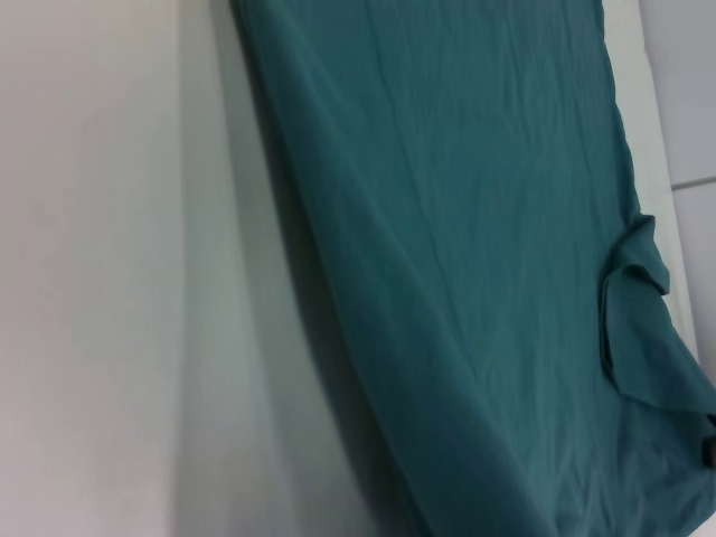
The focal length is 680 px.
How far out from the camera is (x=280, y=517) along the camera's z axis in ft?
0.732

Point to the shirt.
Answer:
[470, 256]

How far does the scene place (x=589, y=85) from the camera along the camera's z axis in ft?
1.843

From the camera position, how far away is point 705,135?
839 mm

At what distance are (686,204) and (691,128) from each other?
95 millimetres

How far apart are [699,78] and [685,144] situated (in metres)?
0.082

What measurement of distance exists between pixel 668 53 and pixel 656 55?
14 millimetres

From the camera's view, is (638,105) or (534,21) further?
(638,105)

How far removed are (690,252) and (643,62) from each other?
0.239 m

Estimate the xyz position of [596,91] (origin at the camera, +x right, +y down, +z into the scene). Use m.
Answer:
(0.207, -0.153, 0.579)

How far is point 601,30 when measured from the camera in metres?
0.626

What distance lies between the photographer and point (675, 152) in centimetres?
85.9

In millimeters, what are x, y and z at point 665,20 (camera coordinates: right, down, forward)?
(400, -322, 876)

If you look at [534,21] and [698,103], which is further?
[698,103]

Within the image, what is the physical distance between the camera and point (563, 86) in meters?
0.506

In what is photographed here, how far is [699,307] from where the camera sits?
834 millimetres

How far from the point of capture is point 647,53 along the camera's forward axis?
876mm
